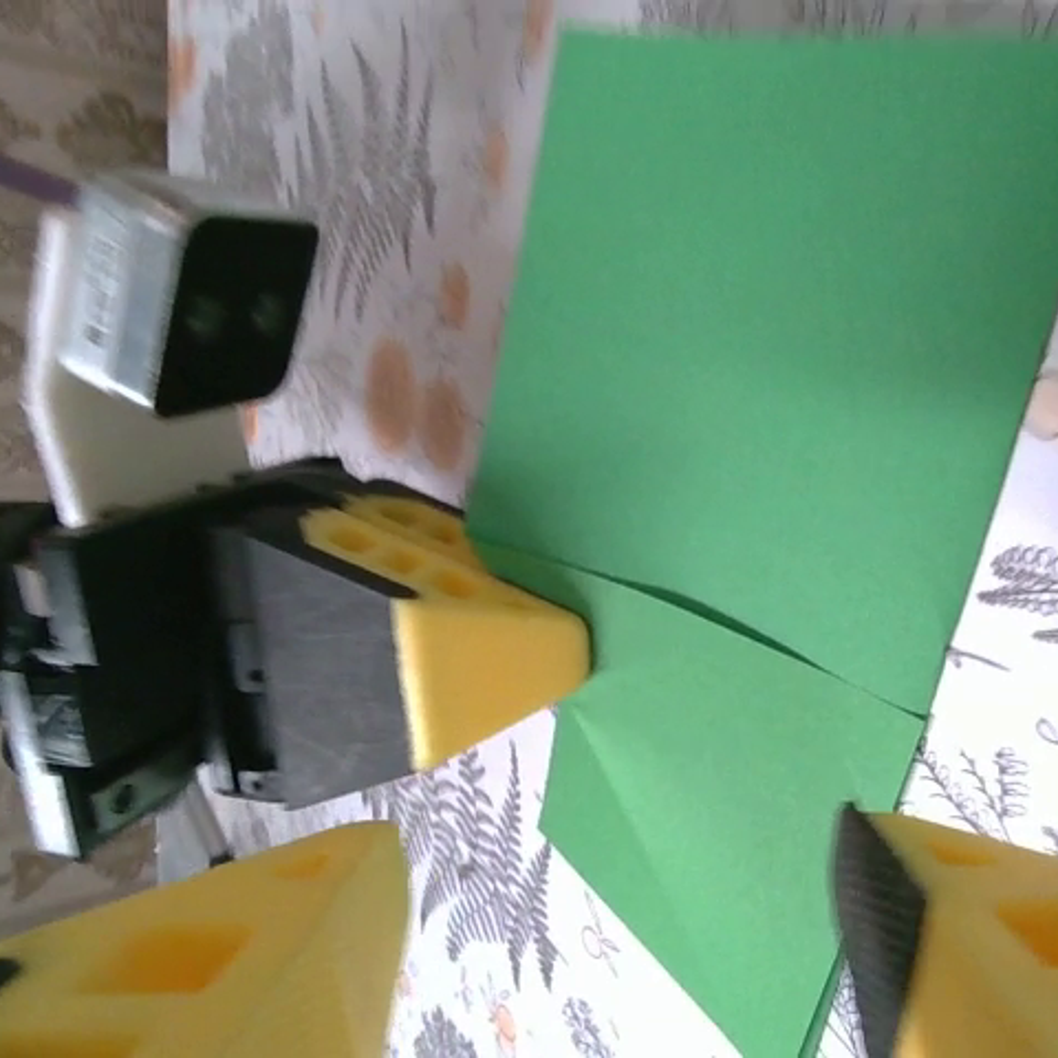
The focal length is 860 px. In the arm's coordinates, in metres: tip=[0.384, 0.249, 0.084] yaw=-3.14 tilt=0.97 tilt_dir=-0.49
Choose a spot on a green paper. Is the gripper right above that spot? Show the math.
Green paper: pixel (799, 247)
Where the gripper would land: (976, 733)
Offset right in the image ≈ -0.032 m
Offset up in the image ≈ 0.084 m
Image right, in the arm's axes = (cos(yaw), sin(yaw)) = (cos(-3.14), sin(-3.14)) = (-1.000, -0.002)
Image up, in the arm's axes = (-sin(yaw), cos(yaw)) = (0.002, -1.000)
Move = offset right * image right + offset up * image up = -0.032 * (-1.000, -0.002) + 0.084 * (0.002, -1.000) = (0.032, -0.084) m
Goal = tip + move = (0.384, 0.249) + (0.032, -0.084) = (0.416, 0.165) m
Length of the move = sqrt(0.032^2 + (-0.084)^2) = 0.090 m
Lined up (within 0.02 m)? 0.090 >= 0.02, so no
